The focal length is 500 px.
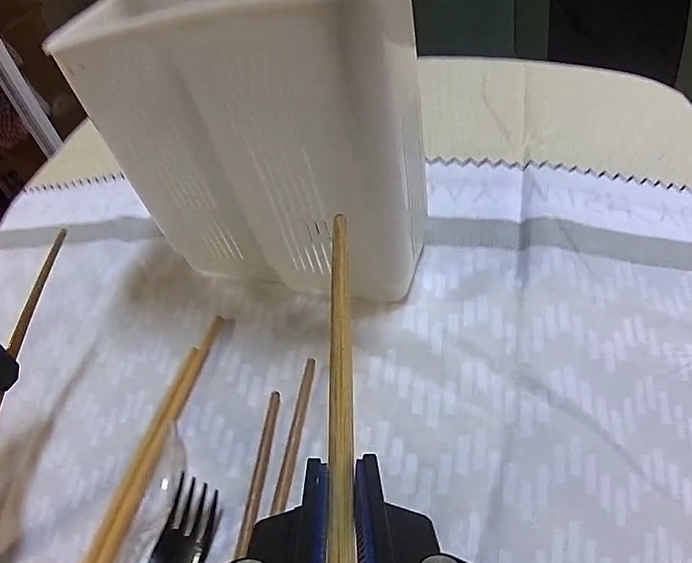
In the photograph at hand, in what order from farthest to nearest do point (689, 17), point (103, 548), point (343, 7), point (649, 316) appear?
point (689, 17) > point (649, 316) > point (103, 548) > point (343, 7)

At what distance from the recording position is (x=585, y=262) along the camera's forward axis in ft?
0.78

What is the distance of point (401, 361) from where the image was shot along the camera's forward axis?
22.1cm

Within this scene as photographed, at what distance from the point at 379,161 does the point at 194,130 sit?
0.07 m

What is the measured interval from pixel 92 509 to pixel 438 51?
179.6 centimetres

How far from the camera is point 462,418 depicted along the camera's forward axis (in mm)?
199

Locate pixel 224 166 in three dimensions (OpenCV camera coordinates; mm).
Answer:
(-49, -48, 194)

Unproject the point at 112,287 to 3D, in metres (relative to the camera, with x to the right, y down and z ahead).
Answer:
(-0.147, 0.000, 0.289)

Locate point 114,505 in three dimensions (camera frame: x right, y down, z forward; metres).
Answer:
(-0.110, 0.102, 0.197)

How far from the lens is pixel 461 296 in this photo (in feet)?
0.78

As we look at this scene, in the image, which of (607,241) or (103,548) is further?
(607,241)

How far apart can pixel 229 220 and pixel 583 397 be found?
0.18 m

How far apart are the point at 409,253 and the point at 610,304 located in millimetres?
105

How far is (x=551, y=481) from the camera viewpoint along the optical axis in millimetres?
175

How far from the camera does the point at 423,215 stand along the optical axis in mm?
239

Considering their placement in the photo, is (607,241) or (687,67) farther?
(687,67)

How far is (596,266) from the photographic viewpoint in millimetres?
236

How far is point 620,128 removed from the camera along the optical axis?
12.22 inches

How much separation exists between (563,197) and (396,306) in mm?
125

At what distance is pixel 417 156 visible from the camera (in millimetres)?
204

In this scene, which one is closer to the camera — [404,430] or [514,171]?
[404,430]

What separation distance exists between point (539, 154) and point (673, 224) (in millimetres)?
96

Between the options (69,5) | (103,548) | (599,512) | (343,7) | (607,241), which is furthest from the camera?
(69,5)
